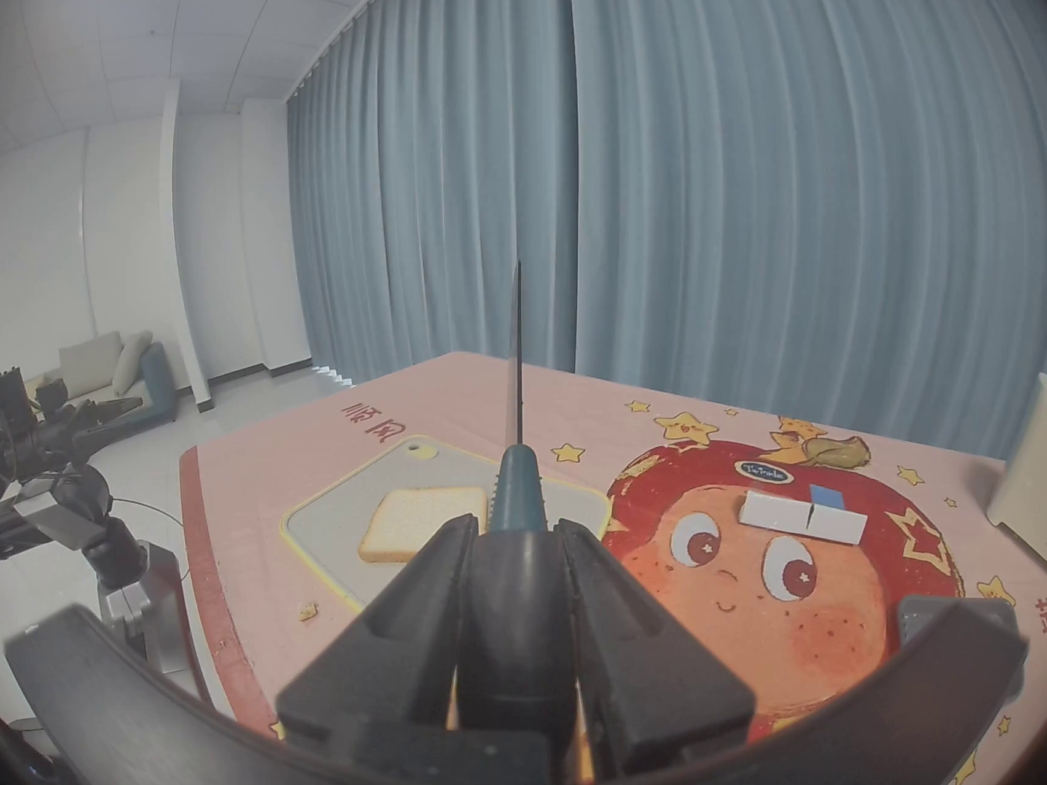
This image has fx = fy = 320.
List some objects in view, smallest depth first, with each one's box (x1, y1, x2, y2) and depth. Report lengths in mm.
white rectangular block: [740, 490, 811, 535]; 214 mm
gray cutting board: [282, 435, 610, 609]; 231 mm
bread slice: [358, 487, 486, 562]; 234 mm

